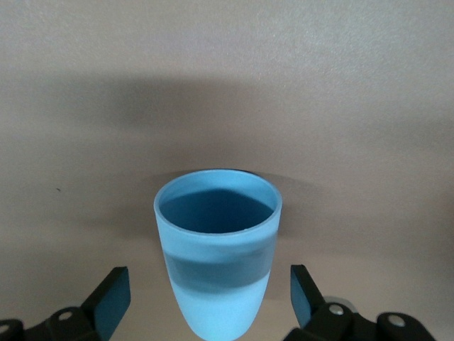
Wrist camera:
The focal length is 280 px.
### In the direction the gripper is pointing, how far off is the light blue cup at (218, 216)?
about 0.057 meters

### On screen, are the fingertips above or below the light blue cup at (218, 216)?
below

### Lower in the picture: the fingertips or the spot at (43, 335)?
the spot at (43, 335)

